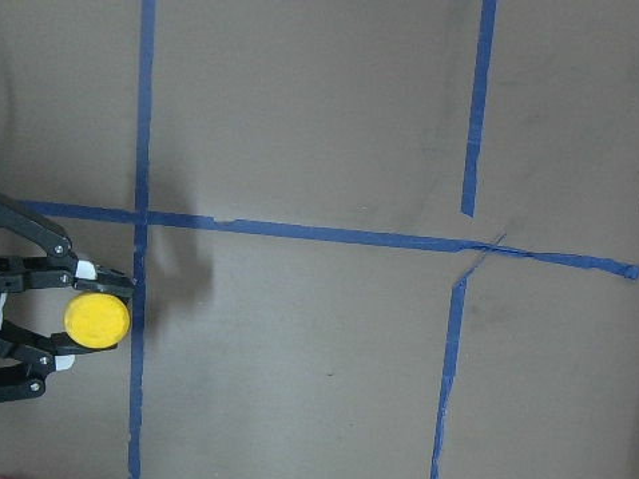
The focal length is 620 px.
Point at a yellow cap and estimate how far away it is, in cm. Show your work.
Position in the image: (95, 317)
Opposite edges: (96, 293), (96, 348)
Size in pixels = 348 - 293 = 55 px
Actual size: about 3.5 cm
Distance from the camera = focal length * actual size / size in pixels = 620 * 3.5 / 55 = 39.5 cm
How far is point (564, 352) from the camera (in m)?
0.480
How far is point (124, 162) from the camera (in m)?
0.458
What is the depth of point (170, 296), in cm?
47.4
